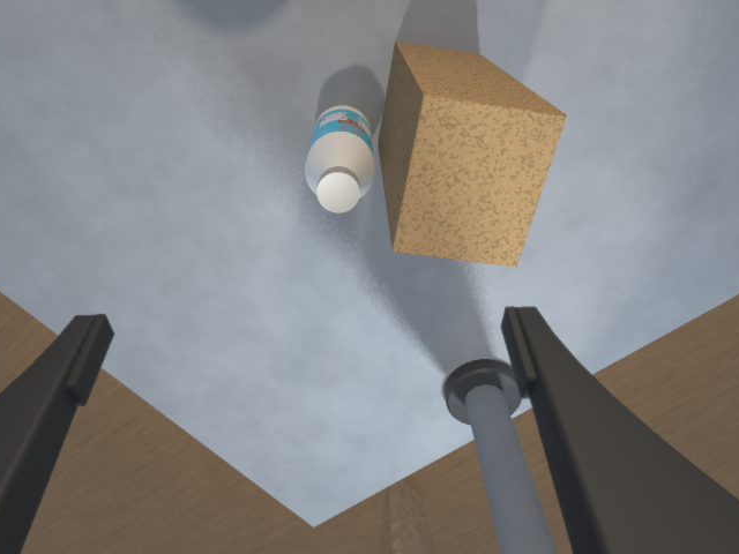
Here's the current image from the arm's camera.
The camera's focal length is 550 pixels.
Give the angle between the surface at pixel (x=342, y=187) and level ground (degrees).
0°

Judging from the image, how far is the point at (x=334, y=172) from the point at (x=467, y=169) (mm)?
109 mm

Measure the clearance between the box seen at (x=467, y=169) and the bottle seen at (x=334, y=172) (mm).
7 mm

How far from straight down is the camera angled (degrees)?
30°

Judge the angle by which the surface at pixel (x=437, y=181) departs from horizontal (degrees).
0°

